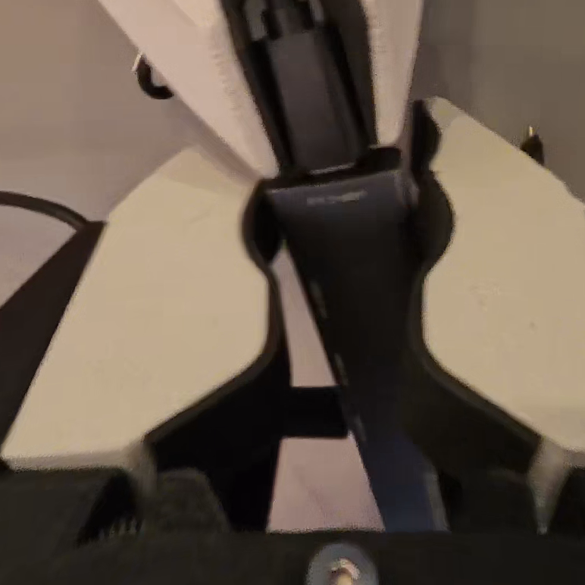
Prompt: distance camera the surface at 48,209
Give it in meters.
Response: The surface at 48,209 lies at roughly 0.243 meters from the camera.

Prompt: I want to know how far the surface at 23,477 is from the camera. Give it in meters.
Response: From the lens, the surface at 23,477 is about 0.069 meters away.

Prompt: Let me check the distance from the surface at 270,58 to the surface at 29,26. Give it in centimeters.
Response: From the surface at 270,58 to the surface at 29,26 it is 18.3 centimeters.

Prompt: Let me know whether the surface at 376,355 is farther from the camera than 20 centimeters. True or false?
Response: False

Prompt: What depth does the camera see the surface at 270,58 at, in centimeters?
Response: Relative to the camera, the surface at 270,58 sits at a depth of 8.2 centimeters.

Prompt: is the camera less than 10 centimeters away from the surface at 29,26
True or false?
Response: False

